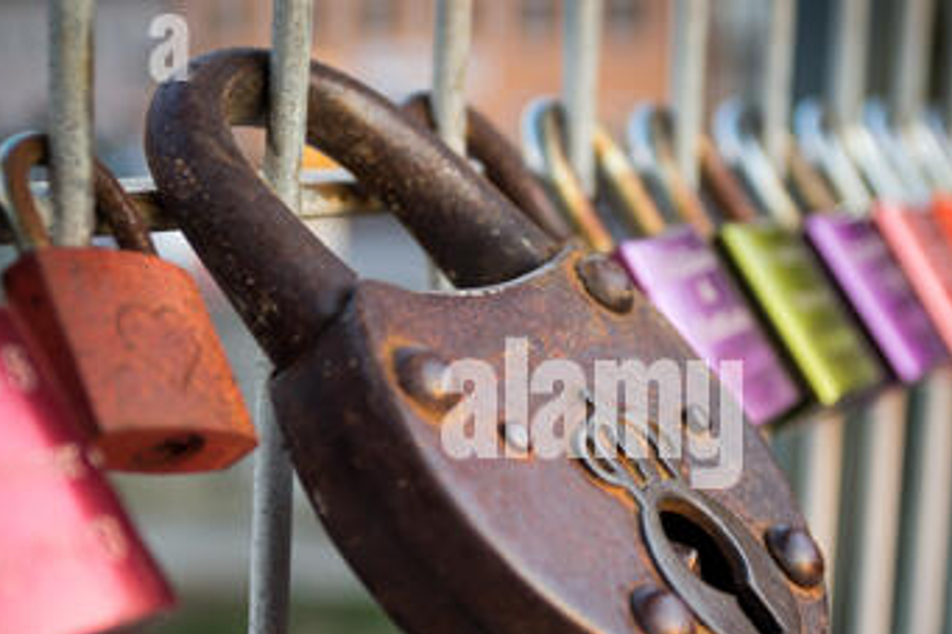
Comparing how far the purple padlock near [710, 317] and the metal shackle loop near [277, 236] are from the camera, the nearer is the metal shackle loop.
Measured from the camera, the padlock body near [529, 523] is 14.6 in away.
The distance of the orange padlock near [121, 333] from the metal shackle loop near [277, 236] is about 1.4 in.
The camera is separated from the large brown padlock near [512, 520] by 14.5 in.
